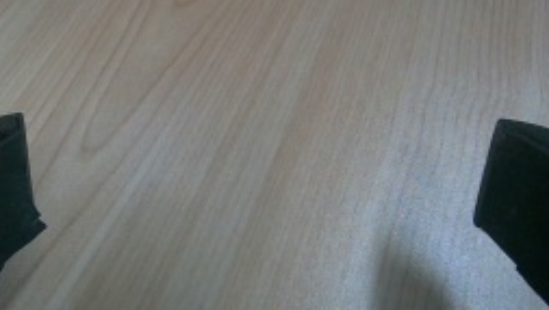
Prompt: Give me the depth of point x=545, y=172.
Response: It's roughly 8.1 centimeters from the lens.

Prompt: Give me the range from the camera to point x=126, y=198.
Response: Close to 11.7 centimeters.

Prompt: Camera-wise, point x=415, y=85 or point x=465, y=291, which is closer?
Response: Point x=465, y=291 is in front.

Prompt: I'd like the distance from the camera to point x=33, y=222.
Response: Around 8.6 centimeters.

Prompt: At what distance from the camera does point x=294, y=159 appear?
Response: Maybe 12.7 centimeters.

Prompt: Guess how far point x=20, y=198 is from the lens.
Response: 8.1 centimeters from the camera.

Prompt: how far away is point x=126, y=198 from point x=465, y=291
Response: Somewhere around 8.2 centimeters.

